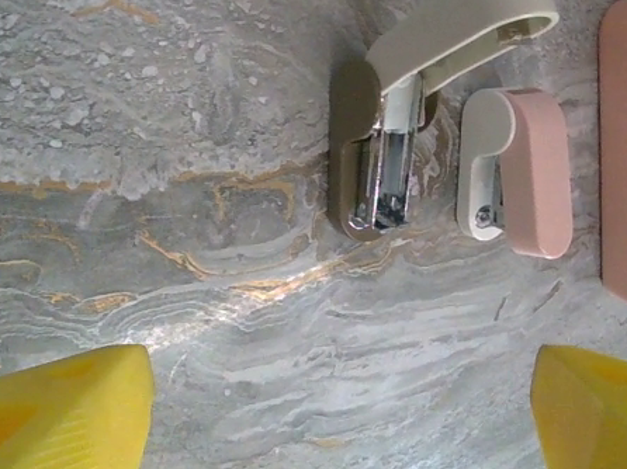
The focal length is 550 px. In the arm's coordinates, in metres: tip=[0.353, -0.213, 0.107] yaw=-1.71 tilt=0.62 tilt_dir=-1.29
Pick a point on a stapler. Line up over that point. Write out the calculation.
Stapler: pixel (537, 173)
Spot straight below the gripper: (177, 232)
Error right in the picture ≈ 0.122 m
Error up in the picture ≈ 0.011 m
Picture right, in the arm's axes = (cos(yaw), sin(yaw)) = (cos(-1.71), sin(-1.71)) = (-0.139, -0.990)
Picture up, in the arm's axes = (-sin(yaw), cos(yaw)) = (0.990, -0.139)
Move = error right * picture right + error up * picture up = 0.122 * (-0.139, -0.990) + 0.011 * (0.990, -0.139) = (-0.006, -0.122) m
New position = tip + move = (0.353, -0.213) + (-0.006, -0.122) = (0.347, -0.335) m
Length of the move = sqrt((-0.006)^2 + (-0.122)^2) = 0.122 m
Lined up before the move (within 0.02 m)? 0.122 >= 0.02, so no
